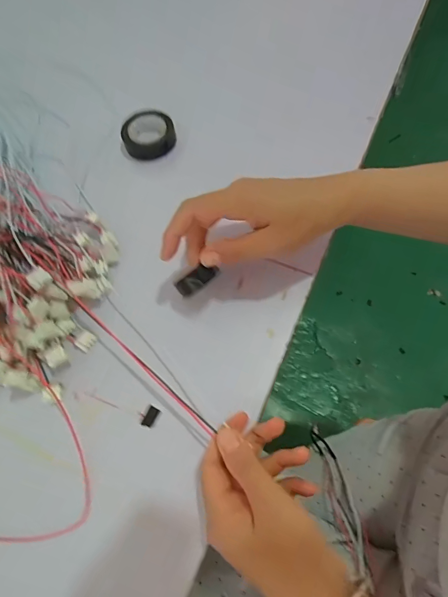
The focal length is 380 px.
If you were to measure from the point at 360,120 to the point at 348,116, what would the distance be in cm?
10.4

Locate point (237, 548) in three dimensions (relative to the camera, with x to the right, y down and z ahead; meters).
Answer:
(0.008, 0.160, 0.242)

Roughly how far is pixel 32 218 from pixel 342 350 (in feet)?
3.182

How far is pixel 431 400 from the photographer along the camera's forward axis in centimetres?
106.5

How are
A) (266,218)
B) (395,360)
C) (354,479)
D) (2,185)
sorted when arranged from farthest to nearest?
(395,360)
(354,479)
(2,185)
(266,218)

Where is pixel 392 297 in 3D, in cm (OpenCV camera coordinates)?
(52.9, -0.4, 119.7)

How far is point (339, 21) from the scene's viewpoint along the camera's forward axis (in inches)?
50.21

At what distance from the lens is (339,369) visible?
112.5 centimetres

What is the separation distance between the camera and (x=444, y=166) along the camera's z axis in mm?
333

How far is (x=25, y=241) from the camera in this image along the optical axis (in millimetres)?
382

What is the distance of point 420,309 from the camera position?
1.189 meters

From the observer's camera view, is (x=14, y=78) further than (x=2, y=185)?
Yes

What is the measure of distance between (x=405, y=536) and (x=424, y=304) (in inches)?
37.38

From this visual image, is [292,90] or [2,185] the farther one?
[292,90]

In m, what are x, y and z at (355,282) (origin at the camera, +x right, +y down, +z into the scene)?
(0.418, -0.051, 1.211)

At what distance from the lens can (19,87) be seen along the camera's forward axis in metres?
0.520

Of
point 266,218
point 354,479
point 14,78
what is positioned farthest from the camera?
point 14,78

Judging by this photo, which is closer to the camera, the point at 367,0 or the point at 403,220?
the point at 403,220

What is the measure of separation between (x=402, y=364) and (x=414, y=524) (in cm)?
82.3

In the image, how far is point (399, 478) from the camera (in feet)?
1.469

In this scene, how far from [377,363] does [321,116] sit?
1.033 m

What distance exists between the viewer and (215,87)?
54.42 inches

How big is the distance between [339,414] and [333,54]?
122.9 centimetres
